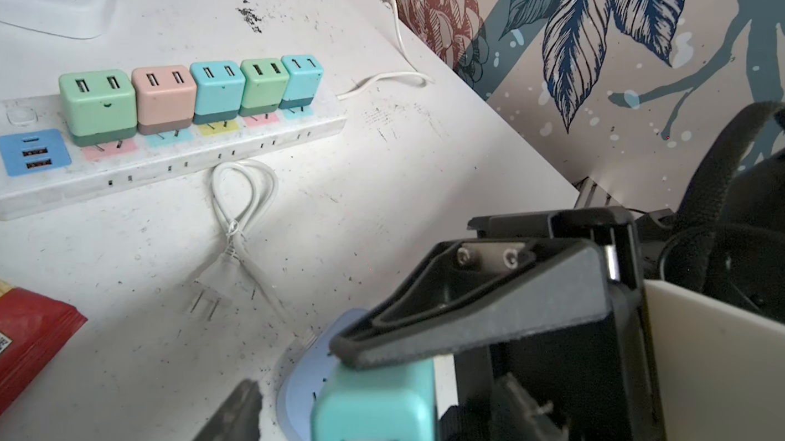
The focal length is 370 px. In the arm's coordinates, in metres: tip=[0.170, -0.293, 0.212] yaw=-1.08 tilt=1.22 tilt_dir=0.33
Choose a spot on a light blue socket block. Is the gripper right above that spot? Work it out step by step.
Light blue socket block: at (375, 409)
Going straight down, the gripper lands at: (371, 397)
Gap right in the picture ≈ -0.008 m
Gap up in the picture ≈ -0.006 m
Picture right, in the arm's axes = (cos(yaw), sin(yaw)) = (cos(-1.08), sin(-1.08)) = (0.471, -0.882)
Picture up, in the arm's axes = (-sin(yaw), cos(yaw)) = (0.882, 0.471)
Move = gap right · picture right + gap up · picture up = -0.008 · (0.471, -0.882) + (-0.006) · (0.882, 0.471) = (-0.009, 0.004) m
New position = tip + move = (0.170, -0.293) + (-0.009, 0.004) = (0.161, -0.289) m
Distance to move = √((-0.009)² + 0.004²) = 0.010 m
Lined up (within 0.02 m)? 0.010 < 0.02, so yes
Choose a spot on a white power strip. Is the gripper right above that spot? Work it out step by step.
White power strip: at (109, 167)
Going straight down, the gripper lands at: (371, 397)
Gap right in the picture ≈ -0.136 m
Gap up in the picture ≈ 0.167 m
Picture right, in the arm's axes = (cos(yaw), sin(yaw)) = (cos(-1.08), sin(-1.08)) = (0.471, -0.882)
Picture up, in the arm's axes = (-sin(yaw), cos(yaw)) = (0.882, 0.471)
Move = gap right · picture right + gap up · picture up = -0.136 · (0.471, -0.882) + 0.167 · (0.882, 0.471) = (0.083, 0.199) m
New position = tip + move = (0.170, -0.293) + (0.083, 0.199) = (0.253, -0.094) m
Distance to move = √(0.083² + 0.199²) = 0.216 m
Lined up (within 0.02 m)? 0.216 ≥ 0.02, so no
